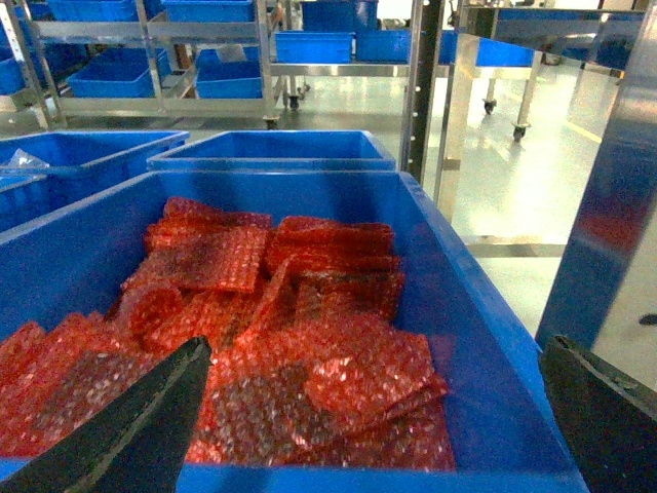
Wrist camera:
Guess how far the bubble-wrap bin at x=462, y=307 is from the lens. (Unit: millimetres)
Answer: 238 mm
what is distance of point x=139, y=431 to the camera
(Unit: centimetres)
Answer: 7.0 cm
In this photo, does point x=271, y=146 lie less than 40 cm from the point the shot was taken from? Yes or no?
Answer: no
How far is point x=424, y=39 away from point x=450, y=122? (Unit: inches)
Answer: 6.1 in
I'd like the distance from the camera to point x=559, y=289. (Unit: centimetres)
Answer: 25.4 cm
